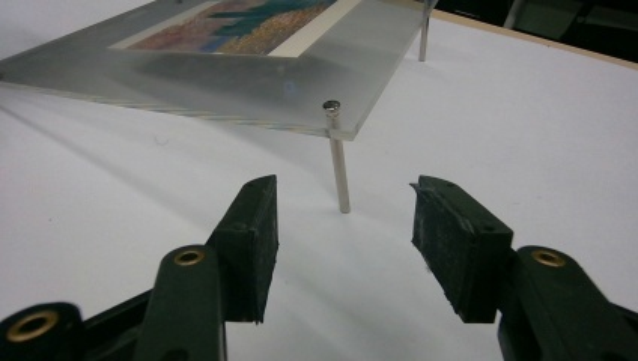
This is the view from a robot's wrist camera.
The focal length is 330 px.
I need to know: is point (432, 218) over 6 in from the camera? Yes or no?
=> no
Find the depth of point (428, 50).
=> Maybe 34.5 cm.
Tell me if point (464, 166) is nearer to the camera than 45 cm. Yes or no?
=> yes
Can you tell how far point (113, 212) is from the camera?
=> I'd say 18.4 cm.
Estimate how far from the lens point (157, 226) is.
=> Roughly 17.9 cm from the viewpoint.
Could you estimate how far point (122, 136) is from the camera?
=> 23.1 cm, roughly.
